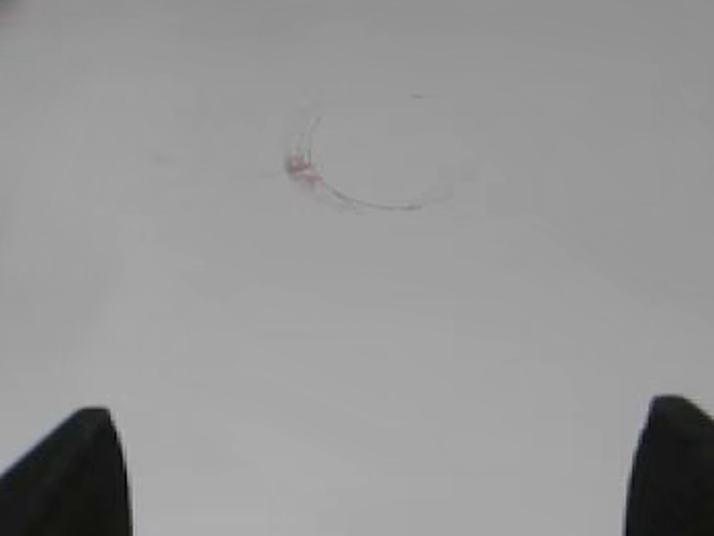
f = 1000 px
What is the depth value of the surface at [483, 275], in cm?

40.7cm

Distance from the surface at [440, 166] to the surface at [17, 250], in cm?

18.5cm

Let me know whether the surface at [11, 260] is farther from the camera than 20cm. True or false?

True

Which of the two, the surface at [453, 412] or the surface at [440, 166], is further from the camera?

The surface at [440, 166]

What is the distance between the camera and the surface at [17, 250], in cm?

43.0cm

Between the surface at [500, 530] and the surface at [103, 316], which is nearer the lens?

The surface at [500, 530]

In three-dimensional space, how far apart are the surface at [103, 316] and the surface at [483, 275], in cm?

15.4cm

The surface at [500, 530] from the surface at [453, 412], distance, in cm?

4.8cm

